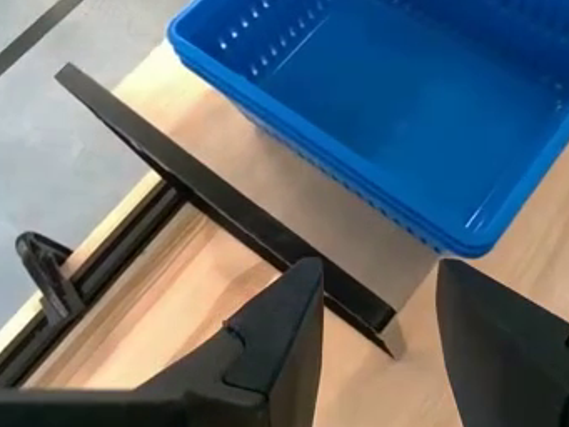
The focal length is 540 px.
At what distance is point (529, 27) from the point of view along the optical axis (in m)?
0.22

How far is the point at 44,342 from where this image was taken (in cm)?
41.3

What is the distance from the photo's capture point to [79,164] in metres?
1.48

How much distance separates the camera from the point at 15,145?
60.95 inches

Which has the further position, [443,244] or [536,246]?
[536,246]

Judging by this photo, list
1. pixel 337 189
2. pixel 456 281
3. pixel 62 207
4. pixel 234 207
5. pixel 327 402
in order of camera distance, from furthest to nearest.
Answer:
pixel 62 207, pixel 327 402, pixel 337 189, pixel 234 207, pixel 456 281

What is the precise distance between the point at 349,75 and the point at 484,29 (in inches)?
2.75

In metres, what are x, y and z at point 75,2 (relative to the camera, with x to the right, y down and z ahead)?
(-0.633, -0.647, 1.691)

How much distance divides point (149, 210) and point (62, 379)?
0.14 meters

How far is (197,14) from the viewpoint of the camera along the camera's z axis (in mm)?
232

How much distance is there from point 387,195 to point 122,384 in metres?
0.30

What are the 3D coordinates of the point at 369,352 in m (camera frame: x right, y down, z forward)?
(0.059, 0.096, 0.372)

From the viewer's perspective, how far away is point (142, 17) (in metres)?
1.61

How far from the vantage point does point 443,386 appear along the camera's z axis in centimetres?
35.5

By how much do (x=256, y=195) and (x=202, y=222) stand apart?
0.17m

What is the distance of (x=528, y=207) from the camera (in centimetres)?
38.4

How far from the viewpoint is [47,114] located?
5.122 feet

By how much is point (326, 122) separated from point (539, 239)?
203 millimetres

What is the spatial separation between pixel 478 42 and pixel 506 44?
17mm

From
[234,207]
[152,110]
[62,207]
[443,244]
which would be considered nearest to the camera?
[443,244]

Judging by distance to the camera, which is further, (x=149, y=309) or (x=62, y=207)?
(x=62, y=207)

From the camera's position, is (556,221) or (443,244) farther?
(556,221)

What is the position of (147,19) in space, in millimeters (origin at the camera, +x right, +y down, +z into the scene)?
(-396, -570, 1604)
